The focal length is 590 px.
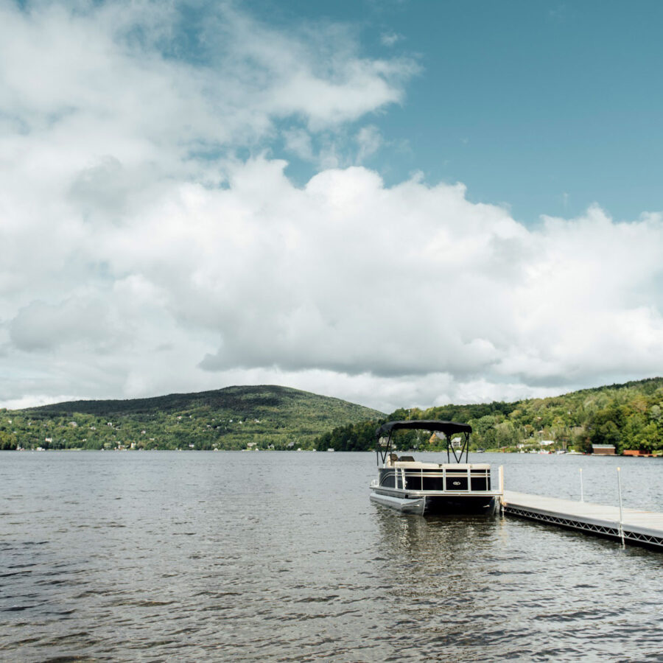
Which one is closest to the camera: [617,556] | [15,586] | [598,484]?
[15,586]

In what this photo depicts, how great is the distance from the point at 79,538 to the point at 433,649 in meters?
23.8

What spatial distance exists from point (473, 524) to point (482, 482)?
4.05 meters

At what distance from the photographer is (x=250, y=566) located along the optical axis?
23.5 metres

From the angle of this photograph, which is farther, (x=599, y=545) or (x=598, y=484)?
(x=598, y=484)

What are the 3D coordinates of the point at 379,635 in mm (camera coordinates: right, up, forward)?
(1219, -7680, 14859)

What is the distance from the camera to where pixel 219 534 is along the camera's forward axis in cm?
3250

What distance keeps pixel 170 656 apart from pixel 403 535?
19.4 m

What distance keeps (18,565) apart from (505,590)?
63.3ft

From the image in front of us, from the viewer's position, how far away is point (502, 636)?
1476 cm

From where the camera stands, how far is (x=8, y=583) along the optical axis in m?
20.9

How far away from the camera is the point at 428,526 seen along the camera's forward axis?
113ft

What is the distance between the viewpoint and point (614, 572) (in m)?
22.2

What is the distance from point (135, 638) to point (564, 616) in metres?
11.5

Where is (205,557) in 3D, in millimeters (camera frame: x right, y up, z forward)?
(-5523, -9871, 25703)

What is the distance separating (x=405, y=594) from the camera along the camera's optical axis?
18812mm

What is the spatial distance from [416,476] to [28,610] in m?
26.8

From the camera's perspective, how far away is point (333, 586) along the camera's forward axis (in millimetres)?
20141

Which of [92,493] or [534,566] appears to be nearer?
[534,566]

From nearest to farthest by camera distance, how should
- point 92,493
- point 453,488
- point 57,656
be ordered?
point 57,656
point 453,488
point 92,493

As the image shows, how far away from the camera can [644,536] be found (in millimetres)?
26984

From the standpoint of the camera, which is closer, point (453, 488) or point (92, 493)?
point (453, 488)

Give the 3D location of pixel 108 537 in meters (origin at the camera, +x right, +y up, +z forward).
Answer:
(-12.05, -11.13, 31.78)
